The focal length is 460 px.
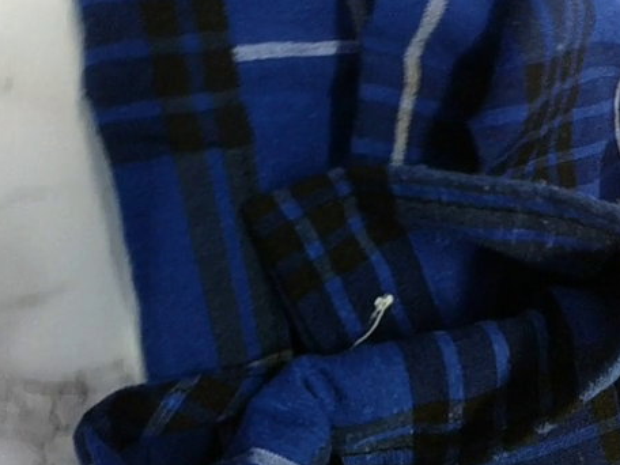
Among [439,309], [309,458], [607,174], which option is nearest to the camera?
[309,458]

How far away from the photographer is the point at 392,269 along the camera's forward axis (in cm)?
9.2

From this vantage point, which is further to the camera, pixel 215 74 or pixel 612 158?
pixel 612 158

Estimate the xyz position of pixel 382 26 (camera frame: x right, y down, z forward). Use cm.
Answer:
(1.5, -4.3, 8.8)

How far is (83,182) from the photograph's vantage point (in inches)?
3.06

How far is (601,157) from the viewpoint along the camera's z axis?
117mm

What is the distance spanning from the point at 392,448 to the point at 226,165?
67 millimetres

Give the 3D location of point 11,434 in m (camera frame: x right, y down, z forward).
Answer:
(-0.062, 0.042, 0.075)

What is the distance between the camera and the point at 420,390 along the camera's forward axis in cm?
8.7

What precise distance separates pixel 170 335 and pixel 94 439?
27 millimetres

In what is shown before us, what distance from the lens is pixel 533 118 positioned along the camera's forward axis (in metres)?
0.098

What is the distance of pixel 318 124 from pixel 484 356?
60mm

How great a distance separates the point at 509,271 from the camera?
10.1cm

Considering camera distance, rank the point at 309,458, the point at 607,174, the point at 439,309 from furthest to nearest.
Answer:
the point at 607,174
the point at 439,309
the point at 309,458

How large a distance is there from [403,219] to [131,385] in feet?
0.210

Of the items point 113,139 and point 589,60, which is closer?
point 113,139

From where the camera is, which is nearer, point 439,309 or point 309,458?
point 309,458

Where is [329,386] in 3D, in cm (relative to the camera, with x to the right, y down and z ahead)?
(0.4, 2.9, 8.4)

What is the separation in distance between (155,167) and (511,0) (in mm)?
89

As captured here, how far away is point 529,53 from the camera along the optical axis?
3.67 inches

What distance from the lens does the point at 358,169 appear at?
0.087m

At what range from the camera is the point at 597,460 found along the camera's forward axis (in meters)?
0.088

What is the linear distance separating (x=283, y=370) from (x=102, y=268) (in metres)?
0.039
